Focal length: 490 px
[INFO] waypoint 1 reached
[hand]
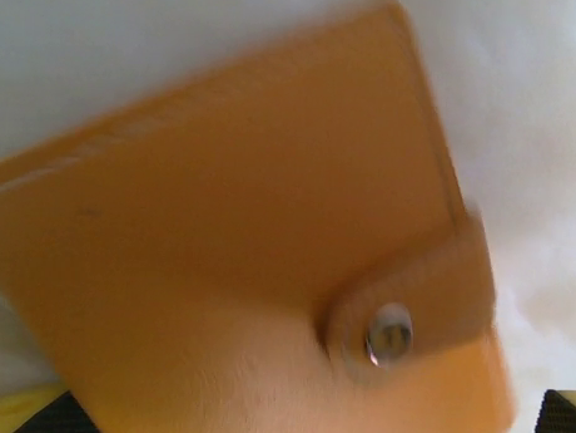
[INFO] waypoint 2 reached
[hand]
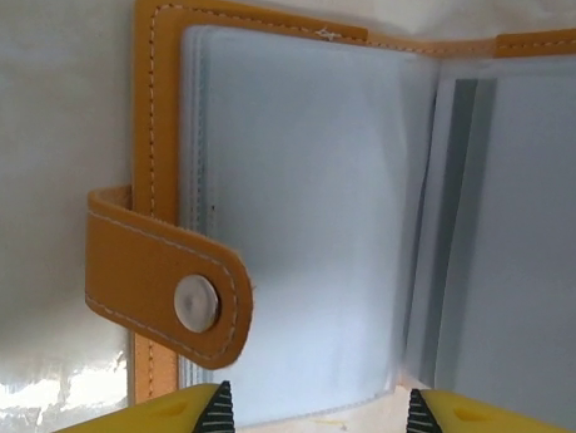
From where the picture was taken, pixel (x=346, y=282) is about 13.6 centimeters away.
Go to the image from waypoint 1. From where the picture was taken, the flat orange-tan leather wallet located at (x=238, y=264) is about 7.8 centimeters away.
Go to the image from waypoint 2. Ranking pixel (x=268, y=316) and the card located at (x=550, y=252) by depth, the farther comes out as pixel (x=268, y=316).
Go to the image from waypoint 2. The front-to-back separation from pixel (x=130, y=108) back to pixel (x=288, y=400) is 2.8 centimeters.
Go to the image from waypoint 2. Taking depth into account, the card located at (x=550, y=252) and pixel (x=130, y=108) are 9.8 centimeters apart.
